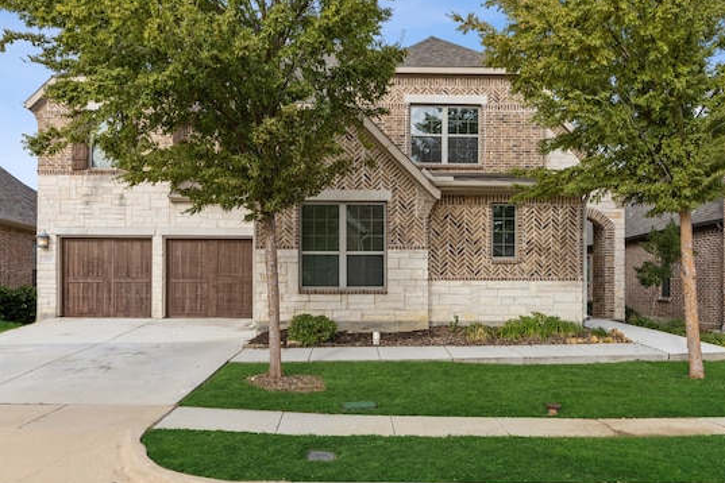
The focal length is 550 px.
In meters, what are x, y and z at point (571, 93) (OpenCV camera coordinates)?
(3.26, -2.30, 8.69)

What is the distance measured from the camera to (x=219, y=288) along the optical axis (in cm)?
1618

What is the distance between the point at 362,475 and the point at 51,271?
14.2 metres

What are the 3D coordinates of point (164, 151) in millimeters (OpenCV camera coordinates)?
(-2899, -1308, 8052)

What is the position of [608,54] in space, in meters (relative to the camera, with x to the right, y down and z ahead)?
(3.65, -2.78, 8.33)

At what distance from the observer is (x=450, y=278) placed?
1378 centimetres

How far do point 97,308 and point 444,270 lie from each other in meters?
10.1

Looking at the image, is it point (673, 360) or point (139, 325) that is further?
point (139, 325)

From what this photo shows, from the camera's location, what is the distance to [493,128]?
16.2m

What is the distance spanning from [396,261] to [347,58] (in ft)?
19.2

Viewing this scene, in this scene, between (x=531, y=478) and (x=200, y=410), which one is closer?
(x=531, y=478)

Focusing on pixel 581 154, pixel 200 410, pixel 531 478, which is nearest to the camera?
pixel 531 478

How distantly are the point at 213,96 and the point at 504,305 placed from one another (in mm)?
9088

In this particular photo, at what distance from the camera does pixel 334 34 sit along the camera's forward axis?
26.2ft

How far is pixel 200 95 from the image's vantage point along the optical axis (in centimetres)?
765

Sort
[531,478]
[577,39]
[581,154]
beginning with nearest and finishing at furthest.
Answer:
[531,478], [577,39], [581,154]

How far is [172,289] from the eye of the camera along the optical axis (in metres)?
16.1

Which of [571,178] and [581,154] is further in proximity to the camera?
[581,154]

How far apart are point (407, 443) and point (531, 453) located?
1237 mm

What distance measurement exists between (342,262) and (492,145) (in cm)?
611

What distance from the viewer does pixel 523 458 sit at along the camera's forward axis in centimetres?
527

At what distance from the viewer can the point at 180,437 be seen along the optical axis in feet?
19.0

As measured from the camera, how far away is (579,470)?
498 cm
